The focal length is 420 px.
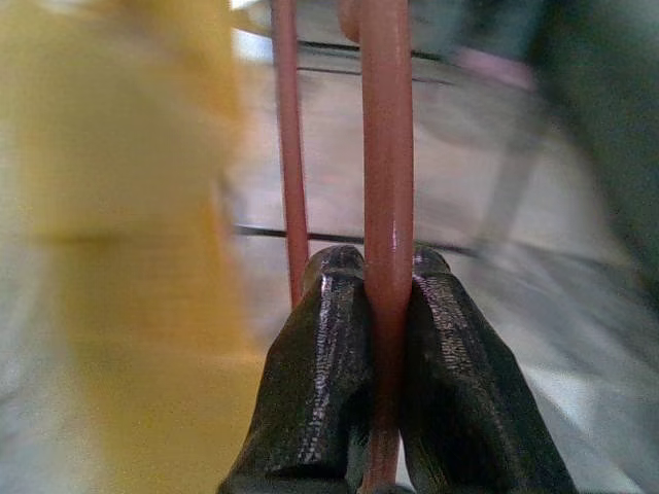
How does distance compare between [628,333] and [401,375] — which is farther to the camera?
[628,333]

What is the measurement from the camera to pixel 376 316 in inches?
2.77

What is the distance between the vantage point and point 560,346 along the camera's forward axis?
0.864 metres

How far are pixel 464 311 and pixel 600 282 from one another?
3.519 ft

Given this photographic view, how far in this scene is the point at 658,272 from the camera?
2.954 ft

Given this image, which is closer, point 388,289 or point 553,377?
point 388,289

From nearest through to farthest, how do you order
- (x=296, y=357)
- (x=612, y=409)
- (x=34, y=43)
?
(x=296, y=357), (x=34, y=43), (x=612, y=409)

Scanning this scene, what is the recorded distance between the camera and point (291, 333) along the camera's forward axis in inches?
2.61

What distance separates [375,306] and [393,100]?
0.114 ft

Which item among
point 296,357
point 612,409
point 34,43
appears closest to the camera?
point 296,357

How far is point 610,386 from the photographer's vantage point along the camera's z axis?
0.835m

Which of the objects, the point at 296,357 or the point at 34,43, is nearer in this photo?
the point at 296,357

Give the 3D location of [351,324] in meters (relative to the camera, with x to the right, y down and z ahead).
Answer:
(0.004, 0.013, 0.065)

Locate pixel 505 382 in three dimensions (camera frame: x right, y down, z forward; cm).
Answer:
(2.5, 2.0, 5.9)

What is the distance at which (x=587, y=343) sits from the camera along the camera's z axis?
87.3 centimetres

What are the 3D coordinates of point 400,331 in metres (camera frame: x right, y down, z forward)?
(0.012, 0.015, 0.071)

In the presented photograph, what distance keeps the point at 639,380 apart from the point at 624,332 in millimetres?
97

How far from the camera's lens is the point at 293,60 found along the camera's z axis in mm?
157

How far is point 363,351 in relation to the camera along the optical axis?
6.3 centimetres

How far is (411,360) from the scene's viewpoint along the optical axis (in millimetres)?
67

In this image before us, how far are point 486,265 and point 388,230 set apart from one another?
0.949 meters

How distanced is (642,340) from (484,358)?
106.6 centimetres

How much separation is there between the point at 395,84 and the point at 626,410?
100.8cm
